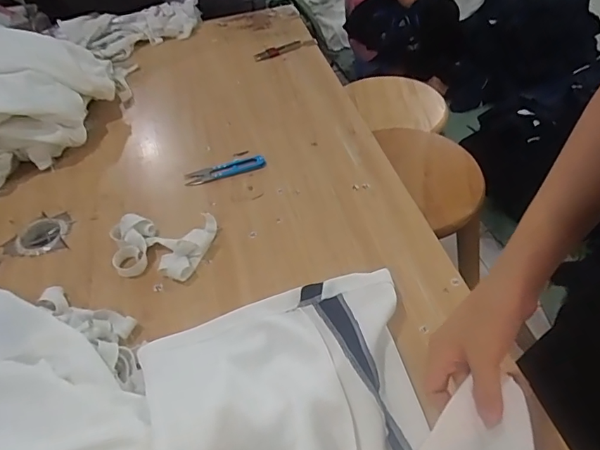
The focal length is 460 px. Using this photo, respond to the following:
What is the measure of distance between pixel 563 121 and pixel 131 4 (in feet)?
4.04

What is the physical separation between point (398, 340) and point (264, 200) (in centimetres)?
27.1

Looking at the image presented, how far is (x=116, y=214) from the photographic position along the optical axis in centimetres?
65.6

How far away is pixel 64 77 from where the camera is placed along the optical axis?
756 millimetres

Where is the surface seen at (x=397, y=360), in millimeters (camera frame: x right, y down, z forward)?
(100, 139, 470)

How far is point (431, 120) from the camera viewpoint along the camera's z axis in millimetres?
1080

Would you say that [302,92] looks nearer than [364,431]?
No

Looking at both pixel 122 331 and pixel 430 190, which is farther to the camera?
pixel 430 190

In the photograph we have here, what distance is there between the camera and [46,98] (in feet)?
2.33

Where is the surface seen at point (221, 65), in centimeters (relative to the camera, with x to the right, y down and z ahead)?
(-14.9, -30.8, 90.4)

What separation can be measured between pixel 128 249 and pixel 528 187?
1272mm

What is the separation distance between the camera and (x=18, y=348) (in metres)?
0.47

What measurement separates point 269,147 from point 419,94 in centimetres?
57.6

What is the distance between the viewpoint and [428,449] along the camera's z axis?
36.5 centimetres

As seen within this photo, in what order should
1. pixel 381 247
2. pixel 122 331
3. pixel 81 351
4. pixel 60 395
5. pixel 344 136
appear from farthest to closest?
pixel 344 136, pixel 381 247, pixel 122 331, pixel 81 351, pixel 60 395

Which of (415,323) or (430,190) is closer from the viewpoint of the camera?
(415,323)

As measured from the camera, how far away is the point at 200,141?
74.7 centimetres

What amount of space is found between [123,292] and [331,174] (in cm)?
31.6

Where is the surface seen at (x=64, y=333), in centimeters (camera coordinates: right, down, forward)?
(-23.7, 11.0, 48.4)

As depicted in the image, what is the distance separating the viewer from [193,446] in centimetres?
37.8

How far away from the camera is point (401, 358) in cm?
47.0

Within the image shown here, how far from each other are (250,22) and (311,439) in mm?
890

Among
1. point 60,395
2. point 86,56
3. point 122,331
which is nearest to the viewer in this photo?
point 60,395
